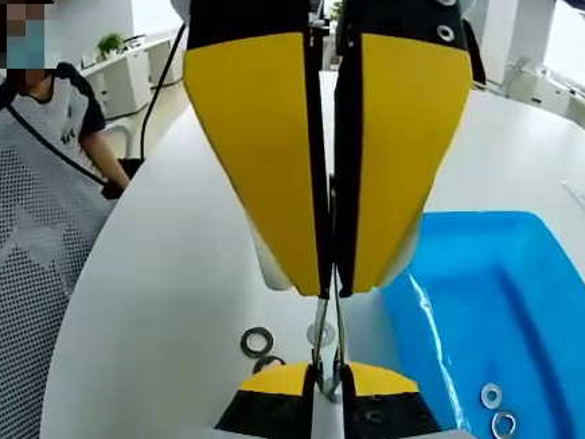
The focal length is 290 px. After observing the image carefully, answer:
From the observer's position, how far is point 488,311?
14.7 centimetres

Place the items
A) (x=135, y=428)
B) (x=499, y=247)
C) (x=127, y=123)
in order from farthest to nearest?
(x=127, y=123) > (x=499, y=247) > (x=135, y=428)

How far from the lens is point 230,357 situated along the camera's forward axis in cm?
14.2

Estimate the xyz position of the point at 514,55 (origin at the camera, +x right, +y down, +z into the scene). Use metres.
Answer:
(2.700, -2.188, 2.341)

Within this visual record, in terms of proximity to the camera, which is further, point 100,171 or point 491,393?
point 100,171

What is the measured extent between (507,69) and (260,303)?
160.28 inches

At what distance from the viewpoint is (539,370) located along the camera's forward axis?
10.7 cm

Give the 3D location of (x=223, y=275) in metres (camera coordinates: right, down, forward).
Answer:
(-0.047, 0.037, 0.186)

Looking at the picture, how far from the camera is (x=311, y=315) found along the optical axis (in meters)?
0.161

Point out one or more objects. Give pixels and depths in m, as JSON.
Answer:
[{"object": "container", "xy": [545, 311], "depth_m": 0.124}]

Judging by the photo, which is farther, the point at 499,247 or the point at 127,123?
the point at 127,123

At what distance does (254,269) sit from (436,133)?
0.532 feet

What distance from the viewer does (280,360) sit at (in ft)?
0.461

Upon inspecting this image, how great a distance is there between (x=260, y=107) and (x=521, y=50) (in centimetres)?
422.4

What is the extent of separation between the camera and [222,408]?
0.394ft

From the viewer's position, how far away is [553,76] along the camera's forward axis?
182.4cm

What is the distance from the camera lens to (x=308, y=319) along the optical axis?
0.159m

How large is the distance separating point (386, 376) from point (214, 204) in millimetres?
200
